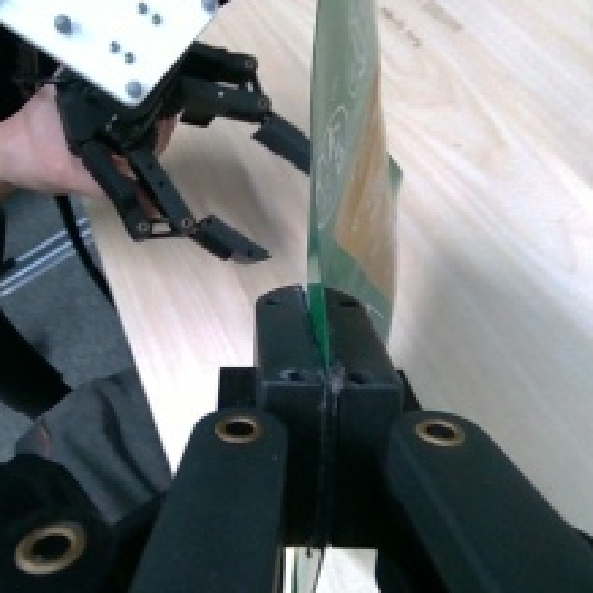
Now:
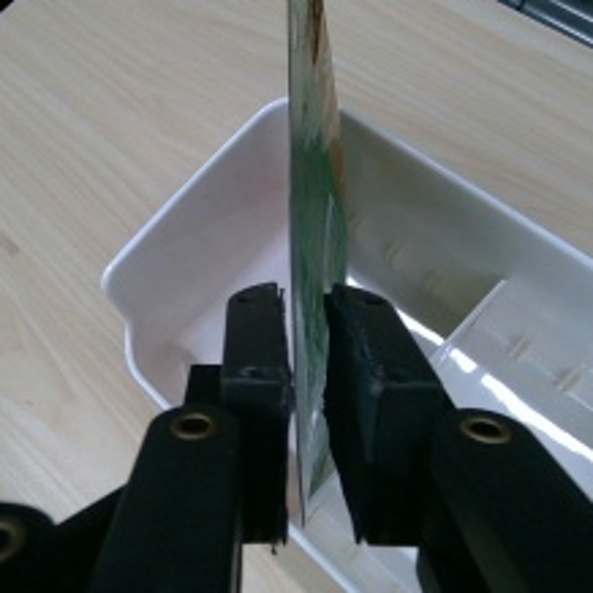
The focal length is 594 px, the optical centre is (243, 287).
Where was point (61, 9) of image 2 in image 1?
out of view
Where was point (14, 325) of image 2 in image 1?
[451, 84]
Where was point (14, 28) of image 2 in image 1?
out of view
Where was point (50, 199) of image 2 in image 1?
out of view
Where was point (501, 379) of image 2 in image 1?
out of view
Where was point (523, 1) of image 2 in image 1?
out of view
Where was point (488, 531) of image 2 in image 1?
on the gripper
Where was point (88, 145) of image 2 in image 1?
out of view
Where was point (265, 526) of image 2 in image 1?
on the gripper
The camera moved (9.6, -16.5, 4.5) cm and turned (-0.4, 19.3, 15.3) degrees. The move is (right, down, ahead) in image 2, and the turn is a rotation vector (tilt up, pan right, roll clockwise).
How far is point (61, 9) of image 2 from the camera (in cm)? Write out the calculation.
Match in image 1: out of view, so can't triangulate
Estimated depth ≈ 42.2 cm
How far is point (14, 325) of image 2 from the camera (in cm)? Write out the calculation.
Match in image 1: (451, 84)
Lens distortion: small
Without the rotation = (451, 84) rotated by (0.4, -19.3, -15.3) degrees = (187, 68)
Shift in y = 68 − 325 = -257 px
Pixels from centre = 68 − 287 = -219 px
Depth = (focal length × move down − pixels from centre × move ahead) / shift = (594 × (-16.5) − (-219) × 4.5) / (-257) = (-9801 − (-985.5)) / (-257) = -8815.5 / (-257) = 34.3 cm
